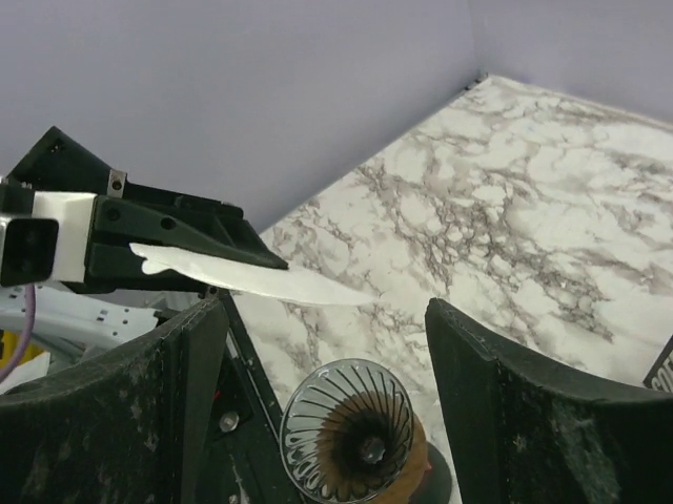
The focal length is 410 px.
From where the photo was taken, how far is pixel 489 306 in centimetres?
55.0

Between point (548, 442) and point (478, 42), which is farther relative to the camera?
point (478, 42)

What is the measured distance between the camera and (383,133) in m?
0.90

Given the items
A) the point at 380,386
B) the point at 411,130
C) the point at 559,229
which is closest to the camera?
the point at 380,386

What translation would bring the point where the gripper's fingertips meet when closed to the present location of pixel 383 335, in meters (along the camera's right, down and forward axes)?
(0.067, 0.094, 0.435)

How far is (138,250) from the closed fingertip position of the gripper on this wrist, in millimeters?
153

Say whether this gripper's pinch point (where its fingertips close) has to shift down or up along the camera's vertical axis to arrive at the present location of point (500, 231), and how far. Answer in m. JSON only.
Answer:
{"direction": "up", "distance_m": 0.055}

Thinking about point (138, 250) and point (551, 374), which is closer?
point (551, 374)

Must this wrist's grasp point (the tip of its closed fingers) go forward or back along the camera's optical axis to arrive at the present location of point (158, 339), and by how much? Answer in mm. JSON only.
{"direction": "back", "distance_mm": 48}

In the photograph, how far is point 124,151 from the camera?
2.225 feet

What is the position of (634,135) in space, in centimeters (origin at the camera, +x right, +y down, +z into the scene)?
(46.1, -18.6, 63.6)

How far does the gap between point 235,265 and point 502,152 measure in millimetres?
617

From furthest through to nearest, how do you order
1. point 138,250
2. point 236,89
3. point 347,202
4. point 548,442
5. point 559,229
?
point 347,202, point 236,89, point 559,229, point 138,250, point 548,442

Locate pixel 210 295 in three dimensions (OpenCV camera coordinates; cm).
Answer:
(-10.1, 3.2, 32.2)

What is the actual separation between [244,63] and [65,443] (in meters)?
0.73

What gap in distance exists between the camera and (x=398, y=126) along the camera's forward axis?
2.987 ft

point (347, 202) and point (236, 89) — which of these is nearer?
point (236, 89)

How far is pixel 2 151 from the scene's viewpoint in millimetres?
599

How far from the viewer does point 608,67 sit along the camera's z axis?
0.66m

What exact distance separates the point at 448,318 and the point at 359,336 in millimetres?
489

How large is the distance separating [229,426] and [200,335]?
1.707ft

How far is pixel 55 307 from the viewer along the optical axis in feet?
1.67

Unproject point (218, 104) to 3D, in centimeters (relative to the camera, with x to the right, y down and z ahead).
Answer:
(-21.0, -26.0, 70.8)

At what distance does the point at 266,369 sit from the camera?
0.62 metres

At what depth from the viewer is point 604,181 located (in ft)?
1.98

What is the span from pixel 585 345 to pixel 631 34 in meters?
0.47

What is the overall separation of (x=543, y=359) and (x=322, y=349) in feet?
1.76
